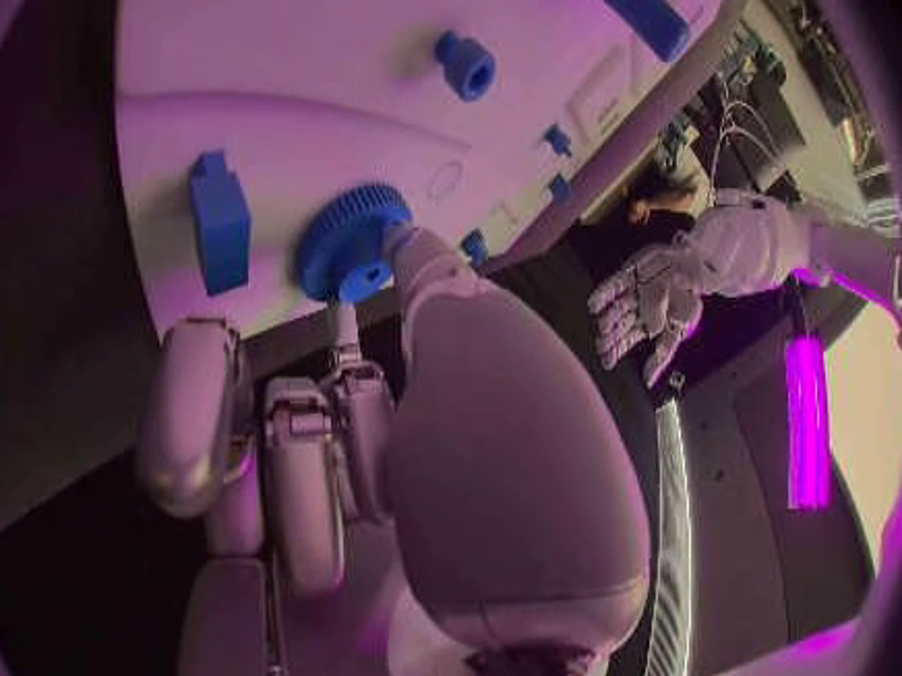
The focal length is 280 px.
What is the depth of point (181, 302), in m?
0.086
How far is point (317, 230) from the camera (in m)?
0.105
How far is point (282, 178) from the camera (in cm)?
8.0
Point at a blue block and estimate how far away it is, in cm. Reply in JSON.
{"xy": [220, 222], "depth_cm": 5.0}
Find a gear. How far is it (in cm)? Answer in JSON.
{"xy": [350, 244], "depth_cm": 11.3}
